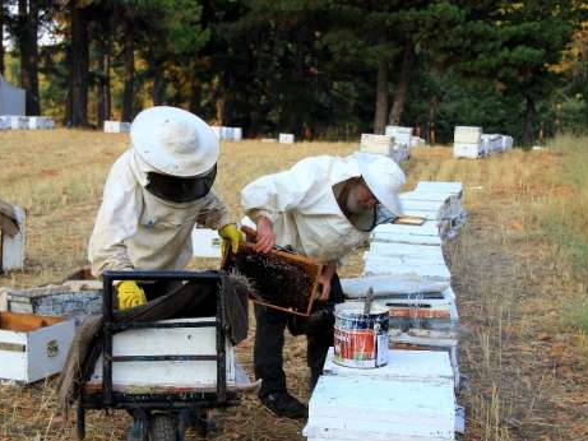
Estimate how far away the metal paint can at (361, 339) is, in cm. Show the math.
Edge pixels: (361, 303), (361, 368)
Real size ≈ 30.9 cm
Apparent size = 368 - 303 = 65 px
Focal length ≈ 870 px
Distance = focal length * real size / apparent size = 870 * 30.9 / 65 = 413.6 cm
